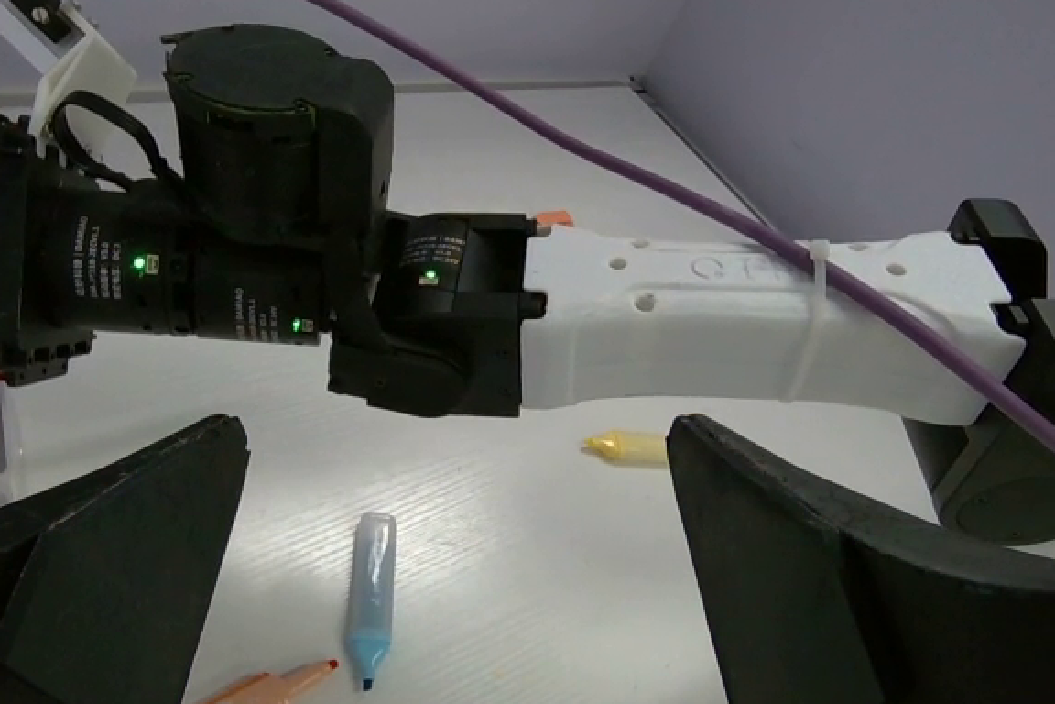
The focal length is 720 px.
**Tell me the actual length of the blue pen. In centimetres, please. Just the number.**
10.2

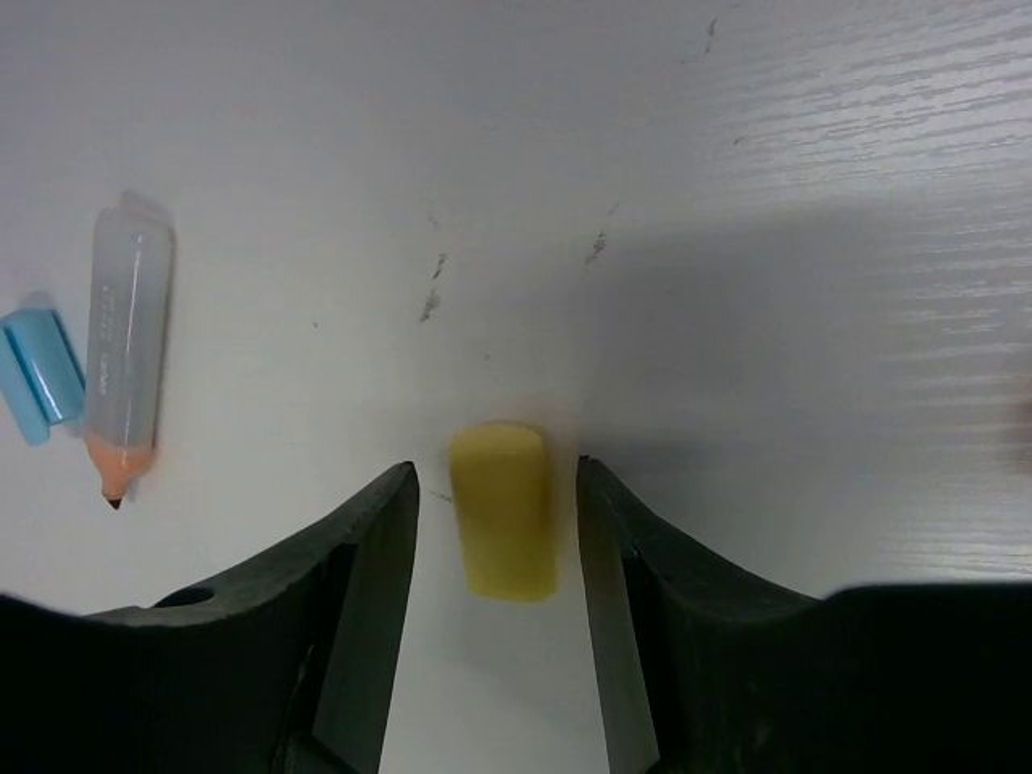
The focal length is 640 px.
**Tell me the actual length of the small yellow cap seen at [503, 511]. In centimetres, please. Just the number.**
4.3

